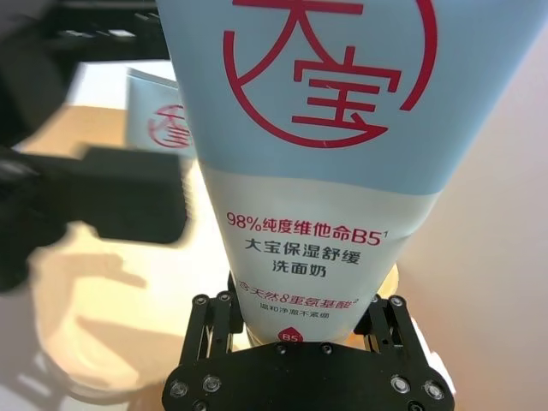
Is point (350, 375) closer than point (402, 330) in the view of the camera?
Yes

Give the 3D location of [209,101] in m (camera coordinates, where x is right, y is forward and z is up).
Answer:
(-0.014, 0.071, 0.022)

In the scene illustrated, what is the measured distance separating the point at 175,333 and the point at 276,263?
0.804ft

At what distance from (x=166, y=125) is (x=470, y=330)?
341 mm

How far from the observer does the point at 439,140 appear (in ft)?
0.22

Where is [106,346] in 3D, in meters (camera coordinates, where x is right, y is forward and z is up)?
(-0.138, 0.273, -0.116)

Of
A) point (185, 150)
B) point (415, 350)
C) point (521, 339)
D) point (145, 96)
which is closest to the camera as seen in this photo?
point (415, 350)

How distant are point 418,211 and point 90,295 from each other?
29.5cm

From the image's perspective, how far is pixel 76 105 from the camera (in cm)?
30.3

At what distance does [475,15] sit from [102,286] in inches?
12.75

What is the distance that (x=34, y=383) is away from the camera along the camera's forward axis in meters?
0.24

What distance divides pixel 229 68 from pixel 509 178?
1.056 ft

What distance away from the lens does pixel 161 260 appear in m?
0.34

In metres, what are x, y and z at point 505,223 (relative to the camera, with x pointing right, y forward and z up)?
(0.210, 0.304, -0.017)

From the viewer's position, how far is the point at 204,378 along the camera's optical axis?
0.11m

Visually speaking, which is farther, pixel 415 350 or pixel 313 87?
pixel 415 350

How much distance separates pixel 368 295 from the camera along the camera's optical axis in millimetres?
108

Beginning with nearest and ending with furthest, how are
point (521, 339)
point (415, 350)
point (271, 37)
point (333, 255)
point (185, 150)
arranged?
point (271, 37) < point (333, 255) < point (415, 350) < point (185, 150) < point (521, 339)

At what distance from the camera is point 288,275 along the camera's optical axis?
0.10m

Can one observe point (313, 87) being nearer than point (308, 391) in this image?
Yes

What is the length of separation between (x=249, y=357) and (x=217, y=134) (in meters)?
0.08

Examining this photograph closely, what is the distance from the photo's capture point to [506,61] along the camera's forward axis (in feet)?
0.19

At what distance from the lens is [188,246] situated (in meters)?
0.36
